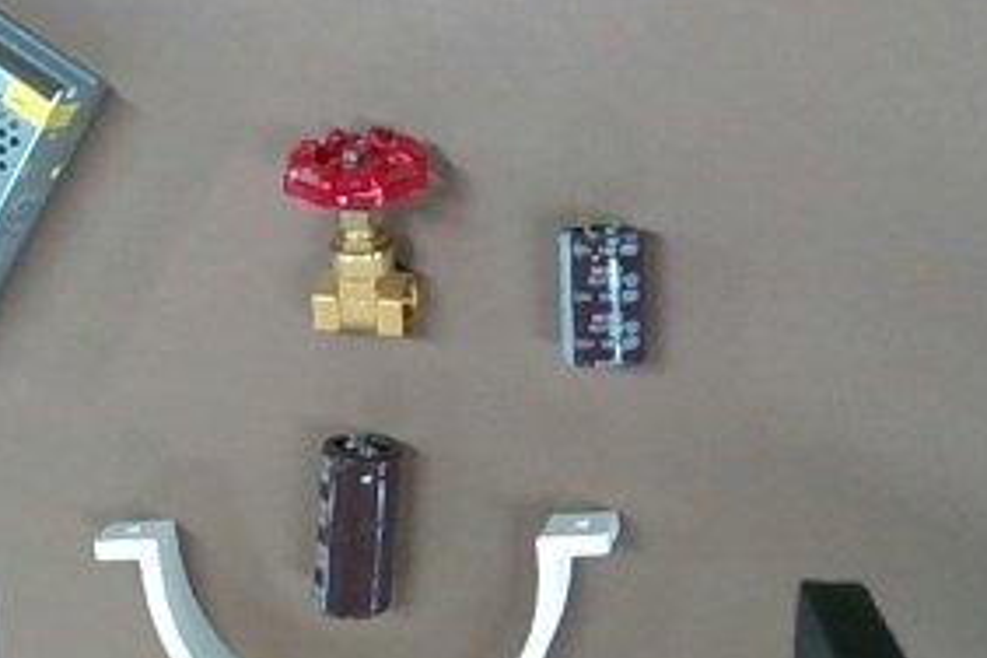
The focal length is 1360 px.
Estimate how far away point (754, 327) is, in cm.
48.4
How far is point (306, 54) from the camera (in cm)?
50.9
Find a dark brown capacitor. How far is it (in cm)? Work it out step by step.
Position in the image: (355, 519)
Edges: (349, 618), (364, 433)
Span in pixels = √((364 - 349)² + (618 - 433)²) = 186 px
True span ≈ 6.7 cm
Depth = focal length · true span / span in pixels = 1360 · 6.7 / 186 = 49.0 cm
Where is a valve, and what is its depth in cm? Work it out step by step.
Position in the image: (348, 176)
Edges: (357, 134), (357, 330)
Span in pixels = 330 - 134 = 196 px
True span ≈ 7.2 cm
Depth = focal length · true span / span in pixels = 1360 · 7.2 / 196 = 50.0 cm
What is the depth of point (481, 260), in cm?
50.2
